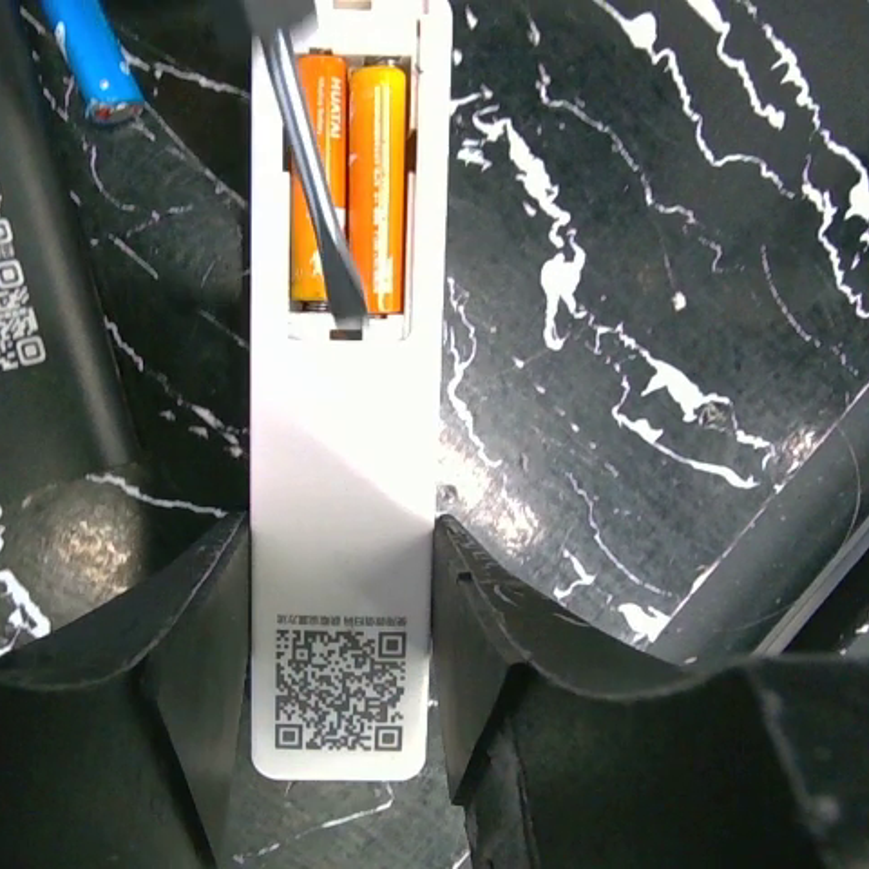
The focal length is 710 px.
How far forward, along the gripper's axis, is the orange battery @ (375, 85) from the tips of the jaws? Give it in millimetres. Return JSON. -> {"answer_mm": 44}
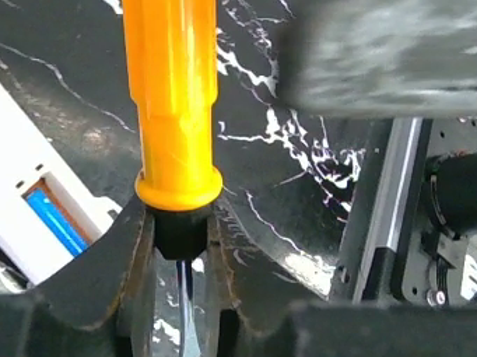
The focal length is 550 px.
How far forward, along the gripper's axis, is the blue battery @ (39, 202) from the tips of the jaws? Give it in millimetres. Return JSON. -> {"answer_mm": 51}
